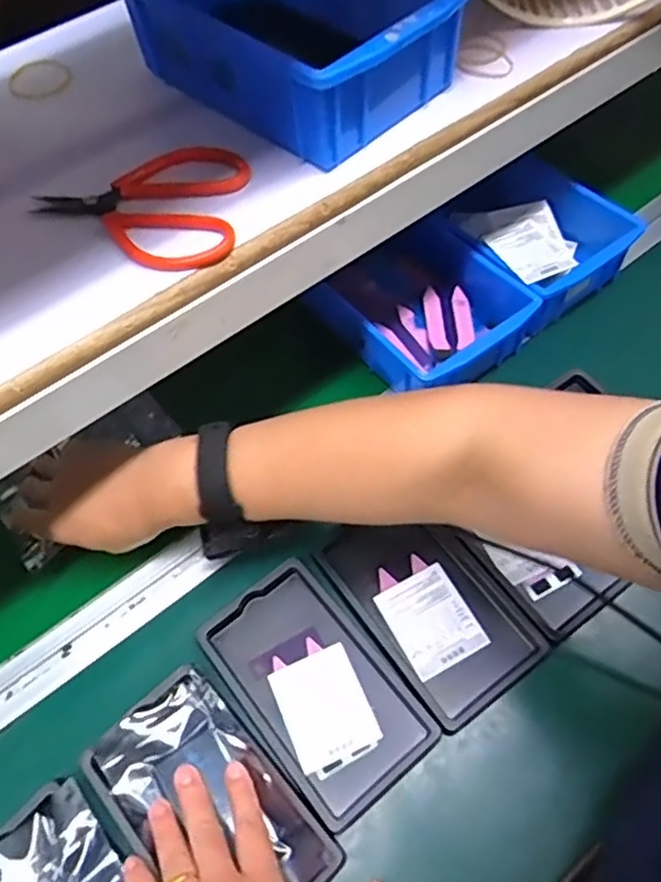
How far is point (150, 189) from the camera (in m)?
0.385
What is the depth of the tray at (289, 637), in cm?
46.2
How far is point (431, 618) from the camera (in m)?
0.480
